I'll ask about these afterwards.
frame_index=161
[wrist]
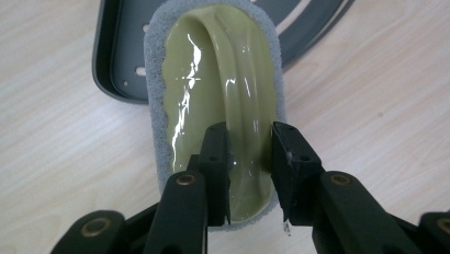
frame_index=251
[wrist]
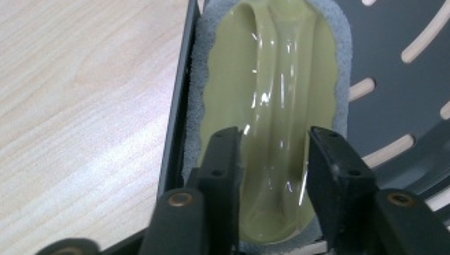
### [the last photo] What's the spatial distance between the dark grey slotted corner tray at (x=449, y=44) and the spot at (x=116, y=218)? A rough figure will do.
22 centimeters.

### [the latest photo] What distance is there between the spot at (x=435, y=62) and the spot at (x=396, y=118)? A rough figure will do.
4 centimeters.

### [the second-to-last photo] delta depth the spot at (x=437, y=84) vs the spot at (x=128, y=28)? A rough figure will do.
5 centimeters.

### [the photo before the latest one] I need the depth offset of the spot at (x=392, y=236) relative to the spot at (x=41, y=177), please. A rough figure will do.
-17 centimeters.

